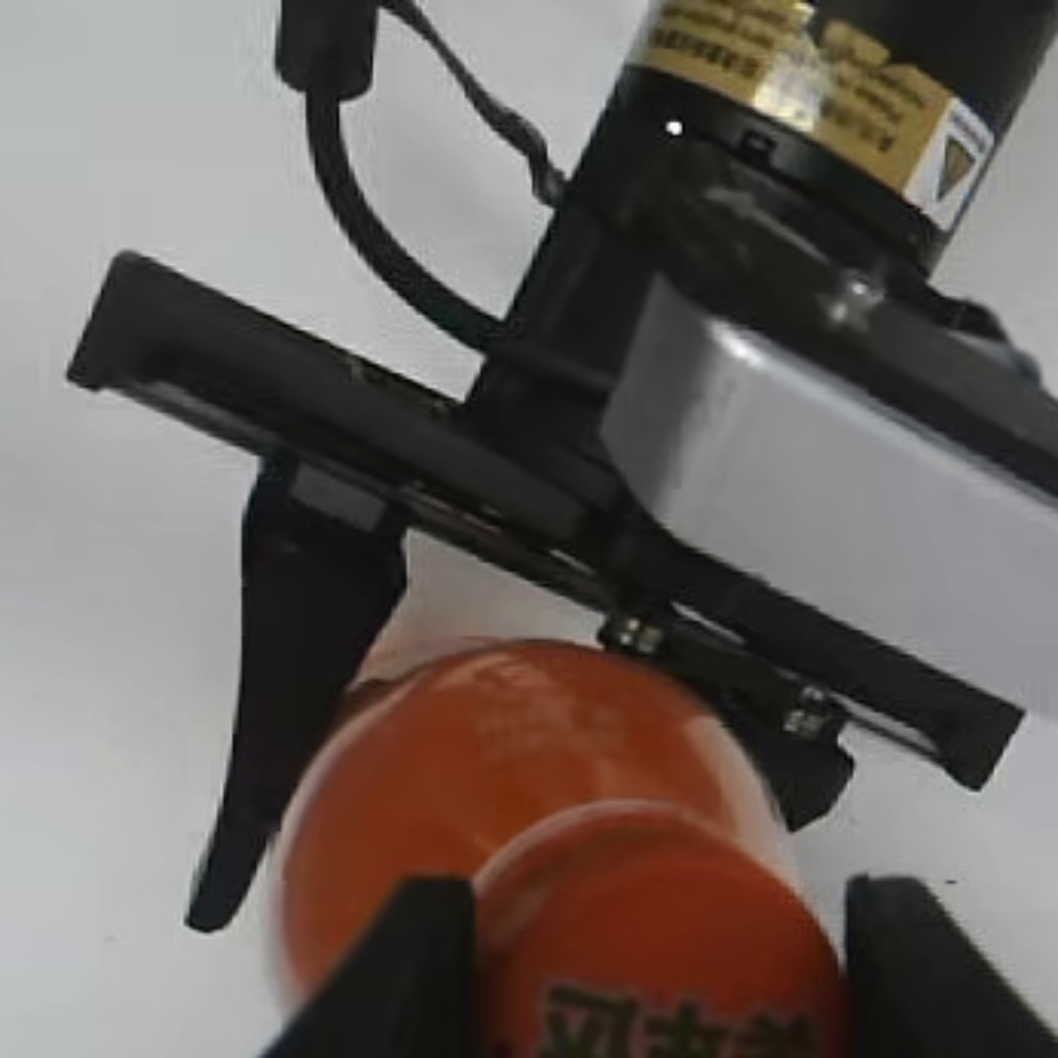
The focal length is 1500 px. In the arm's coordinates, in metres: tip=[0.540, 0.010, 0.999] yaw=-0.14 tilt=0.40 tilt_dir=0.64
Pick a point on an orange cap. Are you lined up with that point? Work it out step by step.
Orange cap: at (668, 1056)
Where the gripper would land: (665, 993)
Gap right in the picture ≈ -0.003 m
Gap up in the picture ≈ 0.001 m
Picture right, in the arm's axes = (cos(yaw), sin(yaw)) = (cos(-0.14), sin(-0.14)) = (0.990, -0.140)
Picture up, in the arm's axes = (-sin(yaw), cos(yaw)) = (0.140, 0.990)
Move = gap right · picture right + gap up · picture up = -0.003 · (0.990, -0.140) + 0.001 · (0.140, 0.990) = (-0.003, 0.001) m
New position = tip + move = (0.540, 0.010) + (-0.003, 0.001) = (0.537, 0.011) m
Length of the move = √((-0.003)² + 0.001²) = 0.003 m
Lined up (within 0.02 m)? 0.003 < 0.02, so yes
